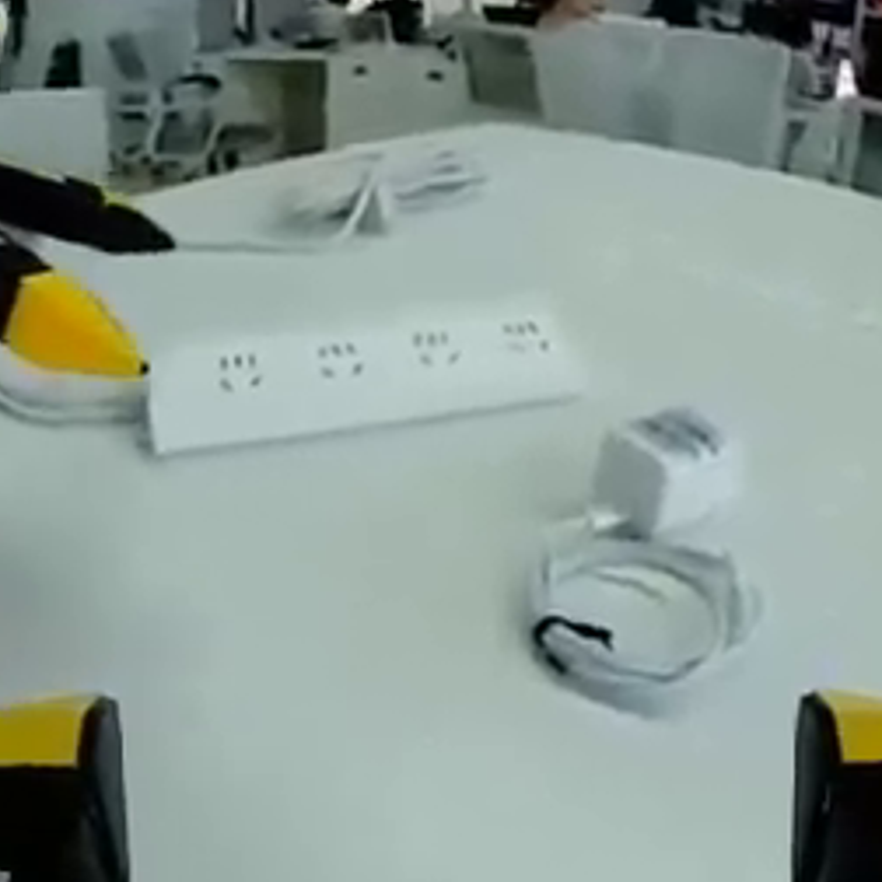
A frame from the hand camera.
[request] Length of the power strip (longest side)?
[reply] 20.0 centimetres, roughly.
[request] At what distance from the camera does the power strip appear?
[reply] Its depth is about 31.8 centimetres.
